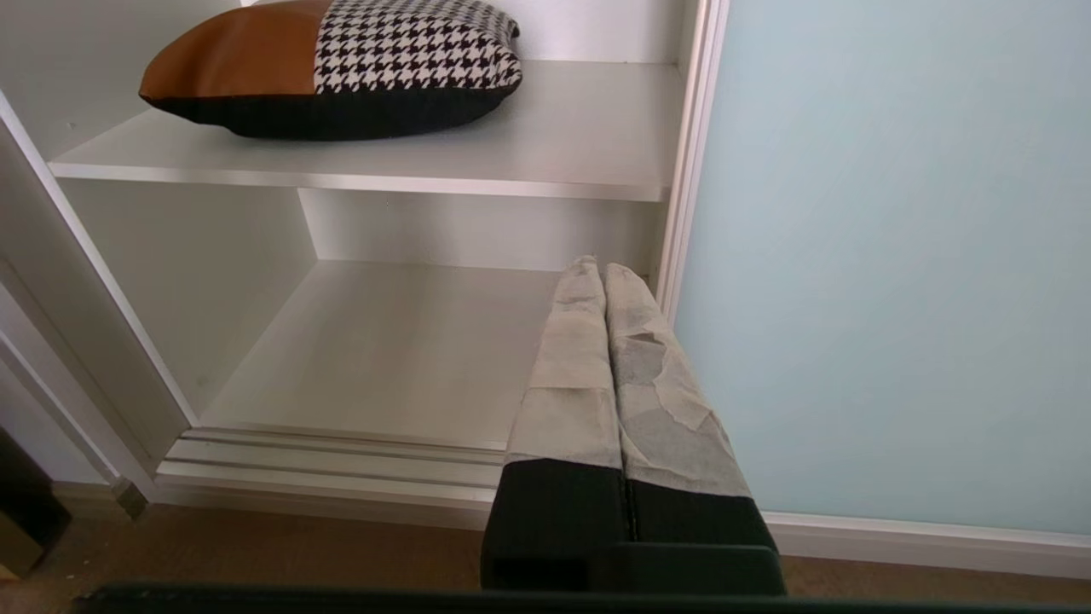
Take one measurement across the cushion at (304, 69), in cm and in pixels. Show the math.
Actual size ≈ 39.1 cm
Edges: (147, 69), (521, 69)
Size in the image = 521 - 147 = 374 px
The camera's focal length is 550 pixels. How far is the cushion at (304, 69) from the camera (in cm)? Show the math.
Depth = focal length × actual size / size in the image = 550 × 39.1 / 374 = 57.5 cm
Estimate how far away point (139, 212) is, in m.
0.73
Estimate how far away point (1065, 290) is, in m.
0.52
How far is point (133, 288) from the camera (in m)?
0.74
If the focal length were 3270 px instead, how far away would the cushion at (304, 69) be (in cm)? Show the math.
Depth = focal length × actual size / size in the image = 3270 × 39.1 / 374 = 341.9 cm
